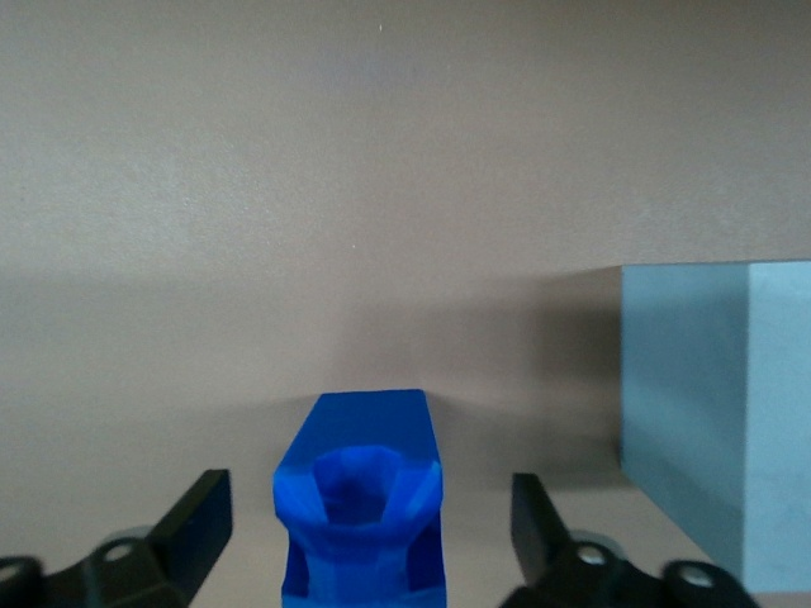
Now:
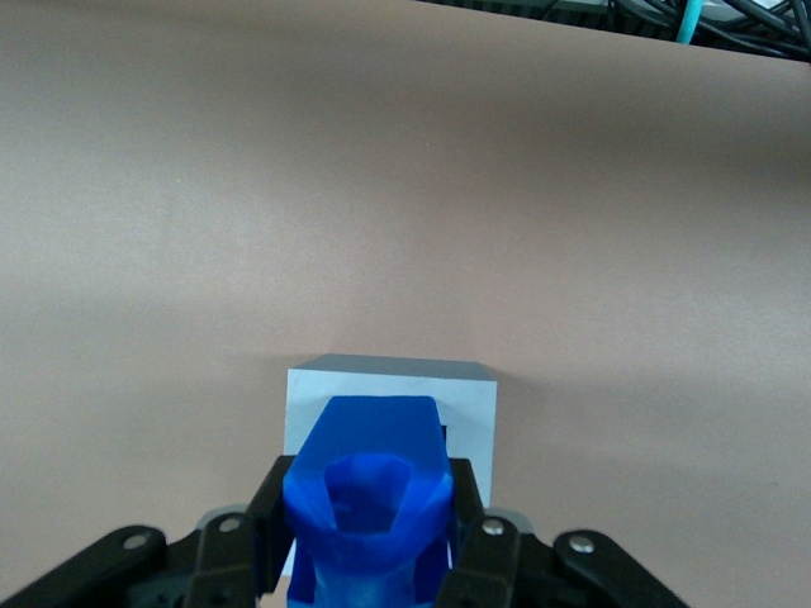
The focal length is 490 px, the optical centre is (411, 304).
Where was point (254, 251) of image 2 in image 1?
[507, 126]
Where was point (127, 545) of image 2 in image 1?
on the gripper
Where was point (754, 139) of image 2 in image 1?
out of view
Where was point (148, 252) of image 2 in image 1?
[352, 140]
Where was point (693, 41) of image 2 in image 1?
out of view
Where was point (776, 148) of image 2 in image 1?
out of view
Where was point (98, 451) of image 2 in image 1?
hidden
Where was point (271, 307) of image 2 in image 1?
[539, 205]
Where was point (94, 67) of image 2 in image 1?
out of view
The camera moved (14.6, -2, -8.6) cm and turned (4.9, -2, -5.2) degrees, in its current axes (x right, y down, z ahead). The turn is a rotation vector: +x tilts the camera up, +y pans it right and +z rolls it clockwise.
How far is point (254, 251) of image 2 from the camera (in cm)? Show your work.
Same point in image 1: (507, 126)
Lens distortion: small
Without the rotation = (507, 126) rotated by (-4.9, 2, 5.2) degrees = (536, 181)
Shift in x = 536 - 254 = 282 px
Pixels from centre = 536 - 411 = 125 px
Depth = (focal length * move right - pixels from centre * move ahead) / shift = (490 * 14.6 - 125 * (-8.6)) / 282 = (7154 - (-1075)) / 282 = 8229 / 282 = 29.2 cm
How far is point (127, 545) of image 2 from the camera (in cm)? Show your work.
Same point in image 1: it moves with the camera, so can't triangulate
Depth: about 9.7 cm
